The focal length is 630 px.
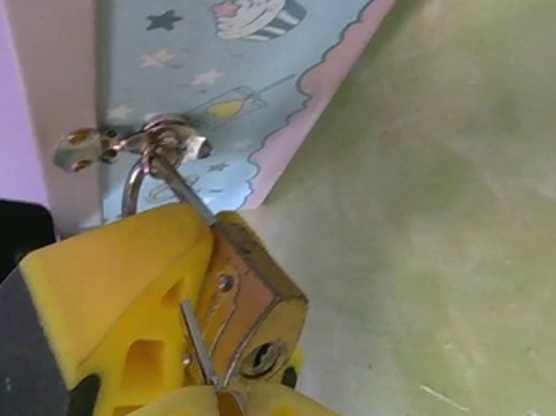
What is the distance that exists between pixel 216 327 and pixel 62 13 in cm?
6.3

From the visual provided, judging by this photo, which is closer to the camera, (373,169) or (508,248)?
(508,248)

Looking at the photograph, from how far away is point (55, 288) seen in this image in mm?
122

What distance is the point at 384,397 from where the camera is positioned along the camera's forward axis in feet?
0.605

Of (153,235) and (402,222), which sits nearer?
(153,235)

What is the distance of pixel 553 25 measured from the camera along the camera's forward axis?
0.121 metres

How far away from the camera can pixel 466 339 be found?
15.2cm

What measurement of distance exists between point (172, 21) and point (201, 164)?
70 mm

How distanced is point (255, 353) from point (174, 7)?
0.064 meters

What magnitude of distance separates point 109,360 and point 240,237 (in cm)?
3.4

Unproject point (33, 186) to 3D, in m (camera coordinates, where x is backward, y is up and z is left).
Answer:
(-0.748, 0.025, 0.300)

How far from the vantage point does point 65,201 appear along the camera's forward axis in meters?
0.173

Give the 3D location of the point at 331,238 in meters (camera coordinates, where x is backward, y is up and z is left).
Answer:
(-0.201, -0.009, -0.016)

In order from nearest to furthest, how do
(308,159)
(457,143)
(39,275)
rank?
(39,275) → (457,143) → (308,159)

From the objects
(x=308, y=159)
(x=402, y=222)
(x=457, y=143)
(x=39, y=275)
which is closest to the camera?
(x=39, y=275)

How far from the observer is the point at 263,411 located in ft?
0.273

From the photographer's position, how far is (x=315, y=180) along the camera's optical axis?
8.10 inches

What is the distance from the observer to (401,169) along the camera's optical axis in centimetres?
16.6

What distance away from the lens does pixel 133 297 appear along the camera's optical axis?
11.6 centimetres

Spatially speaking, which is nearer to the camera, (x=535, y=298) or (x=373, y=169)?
(x=535, y=298)

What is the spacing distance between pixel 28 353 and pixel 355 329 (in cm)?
10.3

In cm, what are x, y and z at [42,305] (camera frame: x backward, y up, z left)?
(-12.1, -1.9, 4.6)

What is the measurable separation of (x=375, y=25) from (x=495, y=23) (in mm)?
25
